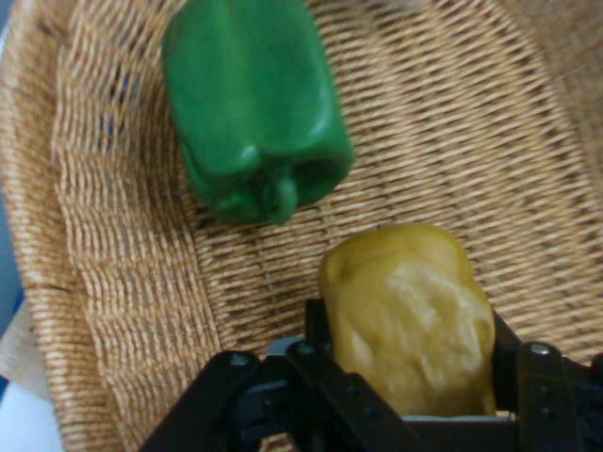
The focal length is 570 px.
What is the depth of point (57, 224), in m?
0.21
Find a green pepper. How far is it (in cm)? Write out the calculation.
Location: (253, 108)
Opposite edges: (176, 128), (334, 85)
Size in pixels = sqrt((334 - 176)^2 + (128 - 85)^2) = 164 px
Real size: about 5.9 cm
Distance from the camera = focal length * real size / size in pixels = 570 * 5.9 / 164 = 20.5 cm
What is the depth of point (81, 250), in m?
0.22
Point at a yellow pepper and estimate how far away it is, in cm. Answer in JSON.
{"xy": [410, 314], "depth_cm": 15.2}
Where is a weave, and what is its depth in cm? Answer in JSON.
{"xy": [471, 141], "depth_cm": 26.4}
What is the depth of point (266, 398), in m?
0.13
